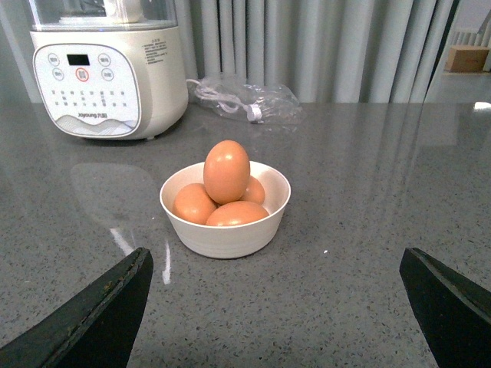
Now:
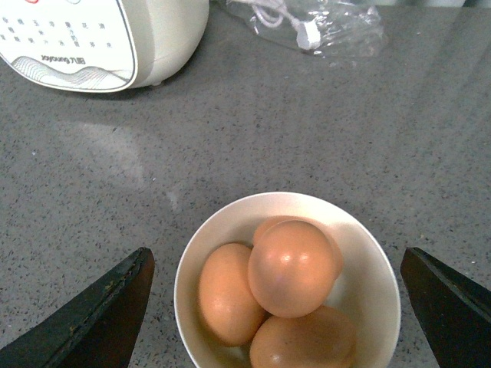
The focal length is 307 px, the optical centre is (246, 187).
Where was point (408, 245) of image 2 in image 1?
[313, 200]
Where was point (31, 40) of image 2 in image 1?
[75, 104]
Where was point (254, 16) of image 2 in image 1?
[218, 105]
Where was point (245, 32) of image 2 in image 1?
[213, 115]
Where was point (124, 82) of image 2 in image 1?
[130, 129]
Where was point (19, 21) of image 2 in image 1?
[71, 92]
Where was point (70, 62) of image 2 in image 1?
[97, 117]
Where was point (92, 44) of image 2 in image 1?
[114, 104]
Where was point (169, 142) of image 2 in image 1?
[158, 163]
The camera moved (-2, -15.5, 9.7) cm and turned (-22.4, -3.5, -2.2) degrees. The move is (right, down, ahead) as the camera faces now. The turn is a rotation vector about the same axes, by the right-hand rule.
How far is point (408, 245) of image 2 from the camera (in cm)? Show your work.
In image 1: (313, 200)
Lens distortion: small
With the camera's turn undone = (313, 200) rotated by (22.4, 3.5, 2.2) degrees = (340, 78)
Disparity in y = 78 - 245 = -167 px
Pixels from centre = 78 - 187 = -109 px
Depth = (focal length × move down - pixels from centre × move ahead) / disparity = (307 × (-15.5) - (-109) × 9.7) / (-167) = (-4758.5 - (-1057.3)) / (-167) = -3701.2 / (-167) = 22.2 cm
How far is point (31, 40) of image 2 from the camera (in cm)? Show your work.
In image 1: (75, 104)
Lens distortion: small
With the camera's turn undone = (75, 104) rotated by (22.4, 3.5, 2.2) degrees = (72, -51)
Disparity in y = -51 - 40 = -91 px
Pixels from centre = -51 - 187 = -238 px
Depth = (focal length × move down - pixels from centre × move ahead) / disparity = (307 × (-15.5) - (-238) × 9.7) / (-91) = (-4758.5 - (-2308.6)) / (-91) = -2449.9 / (-91) = 26.9 cm
